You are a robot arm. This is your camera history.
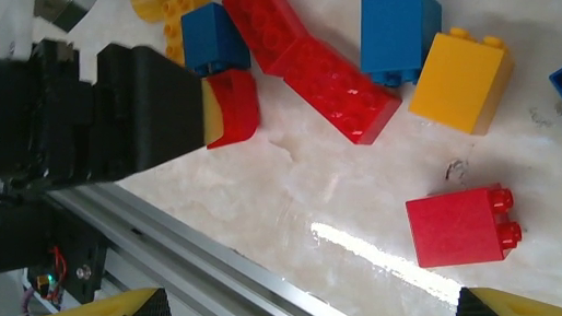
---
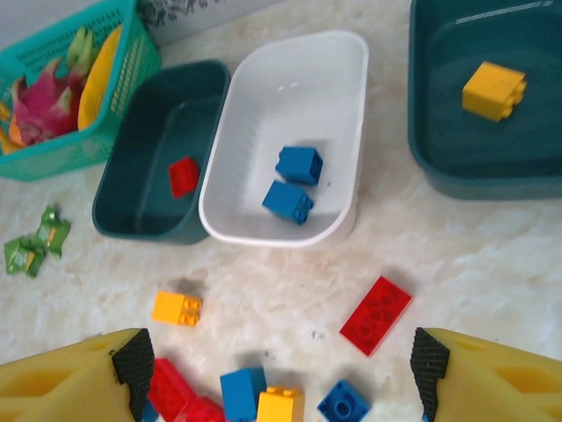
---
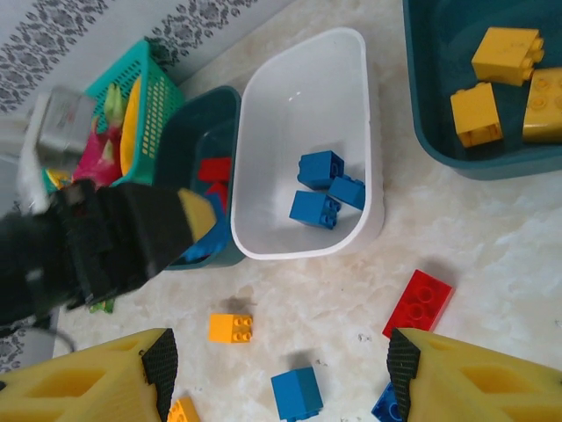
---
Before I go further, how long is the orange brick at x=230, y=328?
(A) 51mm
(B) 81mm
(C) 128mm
(A)
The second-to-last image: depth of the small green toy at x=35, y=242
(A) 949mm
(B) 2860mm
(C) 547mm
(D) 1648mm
(C)
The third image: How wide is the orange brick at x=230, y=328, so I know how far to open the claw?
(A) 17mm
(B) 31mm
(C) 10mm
(B)
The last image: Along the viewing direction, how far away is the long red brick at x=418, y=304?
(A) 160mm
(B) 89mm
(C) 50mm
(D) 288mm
(D)
